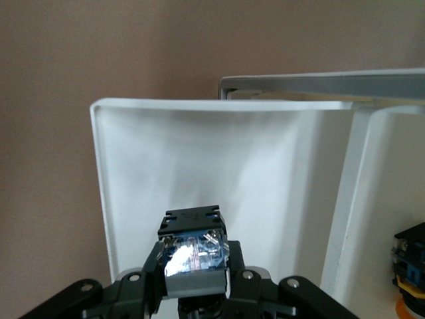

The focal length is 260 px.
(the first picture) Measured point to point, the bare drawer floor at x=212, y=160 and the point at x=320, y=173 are 3 inches apart.
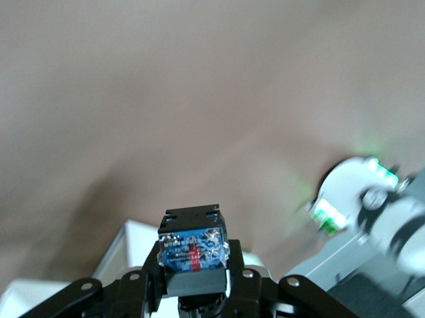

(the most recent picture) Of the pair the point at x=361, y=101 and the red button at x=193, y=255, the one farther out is the point at x=361, y=101.
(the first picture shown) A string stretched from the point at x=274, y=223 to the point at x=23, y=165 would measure 11 inches.
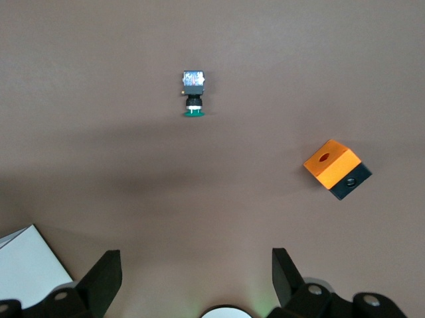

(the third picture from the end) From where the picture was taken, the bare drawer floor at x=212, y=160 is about 8 inches away.
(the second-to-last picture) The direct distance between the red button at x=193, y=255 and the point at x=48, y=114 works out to 13 inches.
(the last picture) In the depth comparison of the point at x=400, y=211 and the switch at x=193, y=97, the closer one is the switch at x=193, y=97.
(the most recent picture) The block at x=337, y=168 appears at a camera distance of 17 inches.
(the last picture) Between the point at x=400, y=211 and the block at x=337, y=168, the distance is 9 inches.
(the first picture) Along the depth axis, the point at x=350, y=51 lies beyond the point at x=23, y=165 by 4 inches.
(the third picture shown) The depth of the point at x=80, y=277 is 24 inches.
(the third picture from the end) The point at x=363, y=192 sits 6 inches from the camera.
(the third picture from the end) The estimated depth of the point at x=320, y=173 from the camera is 8 inches.
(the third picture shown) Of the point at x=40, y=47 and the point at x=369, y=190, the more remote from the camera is the point at x=369, y=190.
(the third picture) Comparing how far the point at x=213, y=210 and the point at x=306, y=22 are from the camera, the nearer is the point at x=306, y=22.
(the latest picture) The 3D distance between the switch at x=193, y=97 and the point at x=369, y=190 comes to 16 inches.
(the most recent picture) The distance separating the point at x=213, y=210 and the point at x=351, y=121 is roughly 13 inches.
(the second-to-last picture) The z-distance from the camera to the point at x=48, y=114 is 14 inches.
